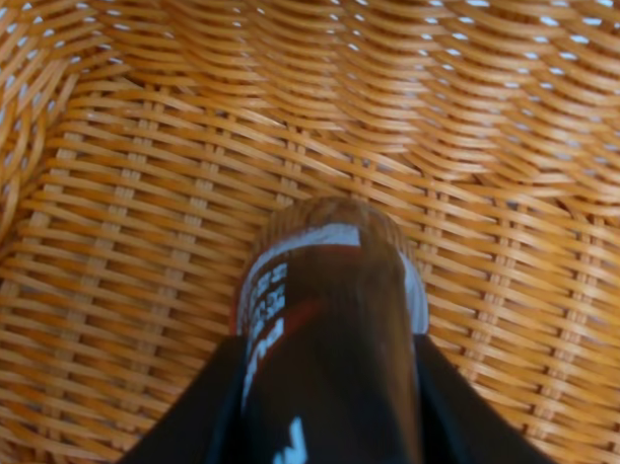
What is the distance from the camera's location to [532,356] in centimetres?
17.9

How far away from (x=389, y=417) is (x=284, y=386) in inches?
0.61

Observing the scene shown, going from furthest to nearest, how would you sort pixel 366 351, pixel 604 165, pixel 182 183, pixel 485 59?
pixel 182 183 > pixel 604 165 > pixel 485 59 > pixel 366 351

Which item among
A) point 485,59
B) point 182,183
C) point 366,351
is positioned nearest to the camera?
point 366,351

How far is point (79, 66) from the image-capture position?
7.57 inches

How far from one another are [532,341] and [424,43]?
0.09 metres

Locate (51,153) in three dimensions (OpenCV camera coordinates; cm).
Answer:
(-8.2, -2.5, 19.6)

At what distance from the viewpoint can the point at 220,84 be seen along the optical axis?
0.607ft

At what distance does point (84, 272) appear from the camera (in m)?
0.19

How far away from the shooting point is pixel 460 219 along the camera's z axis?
0.19 meters

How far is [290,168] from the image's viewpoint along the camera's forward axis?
0.628 ft

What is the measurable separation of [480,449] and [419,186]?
4.40 inches

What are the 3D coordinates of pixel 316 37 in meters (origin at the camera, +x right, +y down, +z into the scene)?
(0.002, -0.049, 0.155)

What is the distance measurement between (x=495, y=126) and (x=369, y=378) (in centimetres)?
10.3

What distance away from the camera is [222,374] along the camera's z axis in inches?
3.85

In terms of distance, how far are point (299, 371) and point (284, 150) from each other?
0.367 feet

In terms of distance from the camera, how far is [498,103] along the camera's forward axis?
0.526 ft

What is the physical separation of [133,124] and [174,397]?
12.4cm

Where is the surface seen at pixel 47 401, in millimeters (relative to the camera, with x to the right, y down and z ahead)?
(-77, 50, 184)

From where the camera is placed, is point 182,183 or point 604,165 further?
point 182,183

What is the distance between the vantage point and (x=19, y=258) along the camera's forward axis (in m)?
0.19

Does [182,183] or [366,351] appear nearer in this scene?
[366,351]
